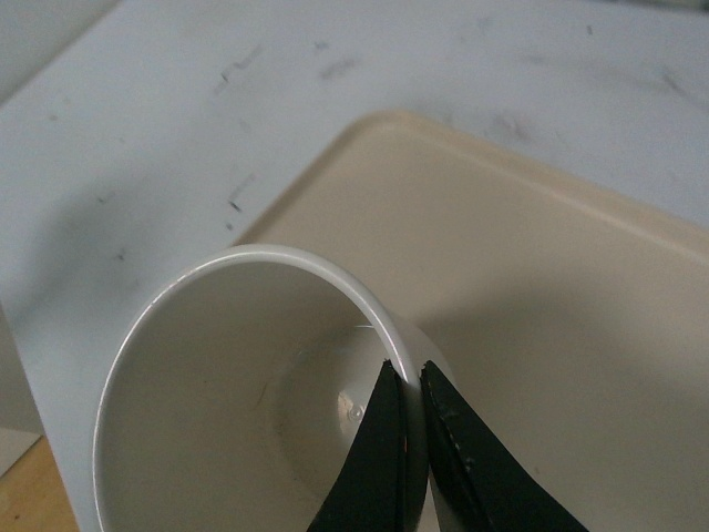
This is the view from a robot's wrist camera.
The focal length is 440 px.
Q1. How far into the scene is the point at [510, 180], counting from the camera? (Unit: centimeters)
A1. 25.8 centimeters

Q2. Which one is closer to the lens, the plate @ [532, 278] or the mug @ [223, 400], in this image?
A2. The mug

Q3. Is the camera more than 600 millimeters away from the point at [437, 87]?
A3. No

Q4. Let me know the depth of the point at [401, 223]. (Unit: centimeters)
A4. 27.2 centimeters

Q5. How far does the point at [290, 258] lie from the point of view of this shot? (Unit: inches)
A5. 4.2 inches

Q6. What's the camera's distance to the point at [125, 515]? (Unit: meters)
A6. 0.114 meters

